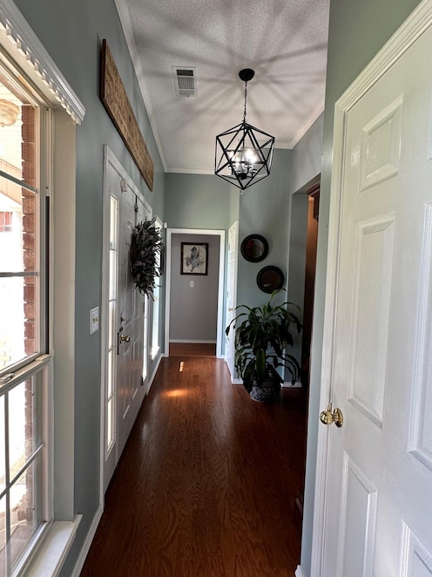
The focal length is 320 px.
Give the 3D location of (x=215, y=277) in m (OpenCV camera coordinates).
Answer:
(-0.02, -0.21, 6.14)

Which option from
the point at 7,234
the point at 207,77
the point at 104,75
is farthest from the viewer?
the point at 207,77

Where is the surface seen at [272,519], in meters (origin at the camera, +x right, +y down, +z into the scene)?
(0.31, 1.29, 1.82)

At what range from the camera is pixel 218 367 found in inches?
184

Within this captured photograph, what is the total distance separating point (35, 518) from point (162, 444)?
1.37 meters

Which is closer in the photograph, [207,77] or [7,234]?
[7,234]

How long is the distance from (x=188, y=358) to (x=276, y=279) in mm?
2002

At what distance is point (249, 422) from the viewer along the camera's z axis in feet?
9.88

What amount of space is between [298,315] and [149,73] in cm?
291

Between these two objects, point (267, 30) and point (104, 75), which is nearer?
point (104, 75)

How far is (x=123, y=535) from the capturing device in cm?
164

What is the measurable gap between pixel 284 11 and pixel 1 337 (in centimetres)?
224

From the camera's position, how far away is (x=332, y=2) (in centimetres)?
130

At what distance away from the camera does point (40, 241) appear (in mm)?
1190

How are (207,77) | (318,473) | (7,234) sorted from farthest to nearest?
(207,77), (318,473), (7,234)

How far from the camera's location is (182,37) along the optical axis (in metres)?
2.08

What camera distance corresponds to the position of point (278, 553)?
1.60 m

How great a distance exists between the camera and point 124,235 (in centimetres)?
223

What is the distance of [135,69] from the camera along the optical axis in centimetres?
236

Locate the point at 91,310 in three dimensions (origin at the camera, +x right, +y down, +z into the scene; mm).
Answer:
(-600, 106, 1515)

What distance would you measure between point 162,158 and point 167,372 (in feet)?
9.43

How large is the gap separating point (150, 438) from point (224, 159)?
3.28m
